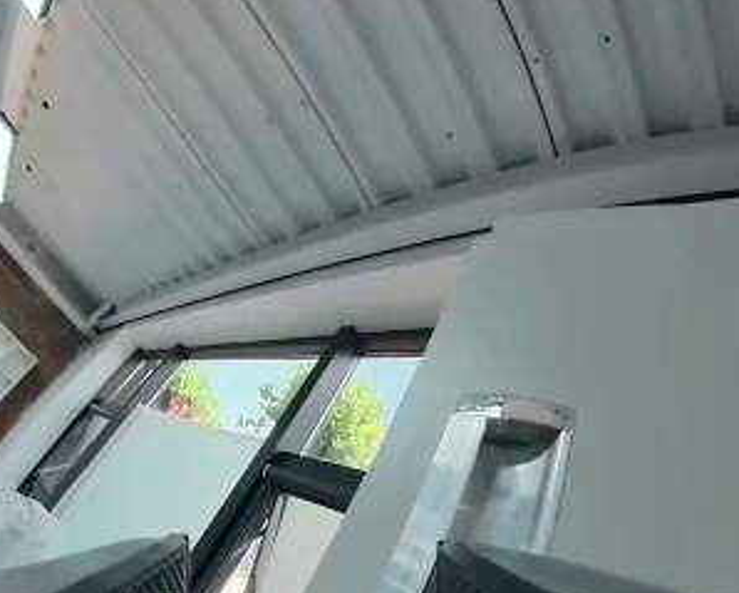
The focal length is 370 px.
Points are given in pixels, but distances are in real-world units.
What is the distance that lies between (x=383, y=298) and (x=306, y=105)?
79.3 cm

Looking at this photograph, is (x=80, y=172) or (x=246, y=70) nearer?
(x=246, y=70)

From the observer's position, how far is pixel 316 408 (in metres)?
1.348

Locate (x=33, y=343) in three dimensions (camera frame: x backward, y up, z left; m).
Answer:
(-3.006, -0.377, 3.521)

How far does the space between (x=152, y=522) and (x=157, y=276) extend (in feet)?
6.375

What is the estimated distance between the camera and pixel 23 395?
278.4cm

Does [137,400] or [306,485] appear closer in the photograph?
[306,485]

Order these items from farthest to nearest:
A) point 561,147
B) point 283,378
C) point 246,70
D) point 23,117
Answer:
point 23,117 > point 283,378 > point 246,70 > point 561,147

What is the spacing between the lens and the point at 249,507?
3.398 ft

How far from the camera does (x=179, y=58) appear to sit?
139.4 cm

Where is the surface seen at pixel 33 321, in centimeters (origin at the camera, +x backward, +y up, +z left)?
(-306.2, -13.7, 355.0)

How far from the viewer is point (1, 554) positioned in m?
0.538

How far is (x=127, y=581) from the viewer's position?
50 millimetres

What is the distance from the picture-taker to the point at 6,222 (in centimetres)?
280.0

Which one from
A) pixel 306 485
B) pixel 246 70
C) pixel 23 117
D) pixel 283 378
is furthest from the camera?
pixel 23 117

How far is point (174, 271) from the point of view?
2.534 m

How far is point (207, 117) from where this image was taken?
155.9cm

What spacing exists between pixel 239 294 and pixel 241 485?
110.6 centimetres

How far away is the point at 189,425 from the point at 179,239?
47.29 inches

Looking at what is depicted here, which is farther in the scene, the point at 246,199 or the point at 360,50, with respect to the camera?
the point at 246,199

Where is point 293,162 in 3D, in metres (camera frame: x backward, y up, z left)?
(-1.567, 0.578, 0.309)

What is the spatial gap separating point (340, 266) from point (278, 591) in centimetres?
120.8

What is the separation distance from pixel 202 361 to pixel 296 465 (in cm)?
161.9
